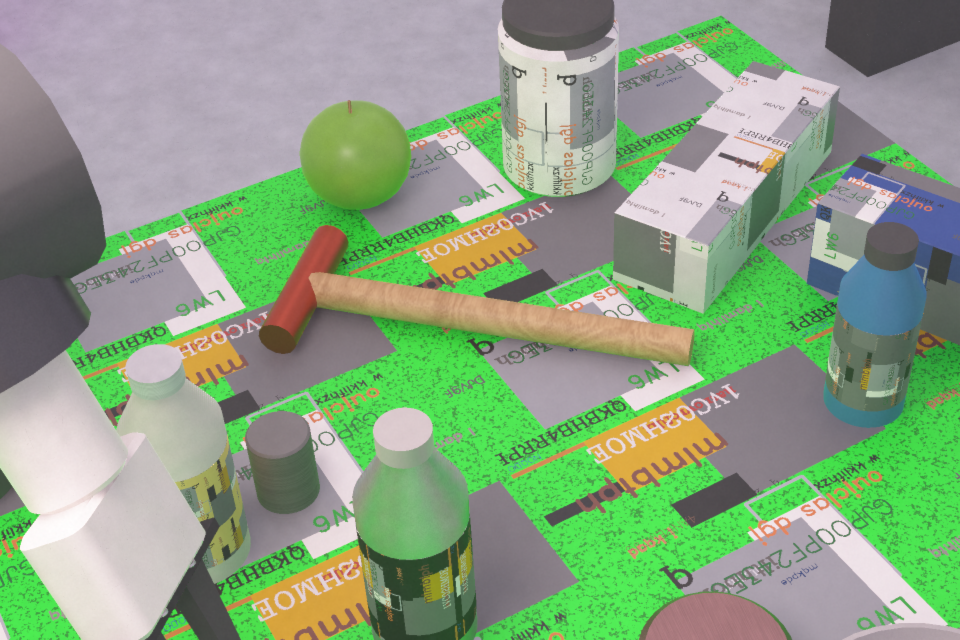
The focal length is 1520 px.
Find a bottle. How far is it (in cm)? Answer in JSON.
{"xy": [415, 535], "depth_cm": 77.2}
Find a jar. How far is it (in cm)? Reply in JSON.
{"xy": [558, 94], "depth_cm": 108.8}
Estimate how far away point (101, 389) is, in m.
1.025
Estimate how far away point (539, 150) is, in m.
1.126
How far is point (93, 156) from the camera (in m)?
2.568
